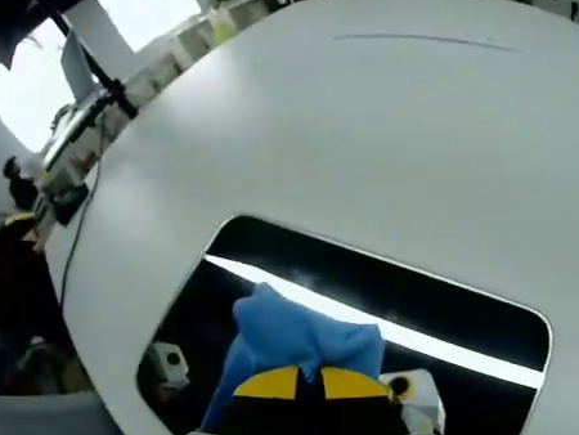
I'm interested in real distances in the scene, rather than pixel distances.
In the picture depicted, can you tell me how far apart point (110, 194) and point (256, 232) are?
321mm

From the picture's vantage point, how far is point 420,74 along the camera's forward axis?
0.826 ft

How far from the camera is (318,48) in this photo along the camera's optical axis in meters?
0.390

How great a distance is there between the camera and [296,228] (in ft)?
0.605

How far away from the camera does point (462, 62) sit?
0.809ft

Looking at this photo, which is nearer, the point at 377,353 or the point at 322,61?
the point at 377,353

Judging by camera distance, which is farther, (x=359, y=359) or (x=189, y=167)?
(x=189, y=167)

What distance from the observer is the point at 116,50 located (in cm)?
330.4

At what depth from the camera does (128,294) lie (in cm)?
21.5

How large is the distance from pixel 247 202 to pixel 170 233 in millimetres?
83

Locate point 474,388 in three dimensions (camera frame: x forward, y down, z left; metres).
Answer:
(0.085, 0.076, -0.086)

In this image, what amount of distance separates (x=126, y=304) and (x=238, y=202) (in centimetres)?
14.0

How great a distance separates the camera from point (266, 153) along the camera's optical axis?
0.817ft

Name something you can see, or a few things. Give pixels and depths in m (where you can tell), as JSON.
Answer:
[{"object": "blue cleaning cloth", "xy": [290, 337], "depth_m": 0.110}, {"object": "mirror", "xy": [457, 318]}]

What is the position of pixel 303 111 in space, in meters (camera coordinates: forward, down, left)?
(0.273, -0.113, -0.014)

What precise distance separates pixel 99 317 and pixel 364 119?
1.062 feet

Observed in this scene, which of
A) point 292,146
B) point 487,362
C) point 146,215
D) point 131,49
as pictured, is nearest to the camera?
point 487,362

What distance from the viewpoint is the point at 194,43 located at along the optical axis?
11.714 ft
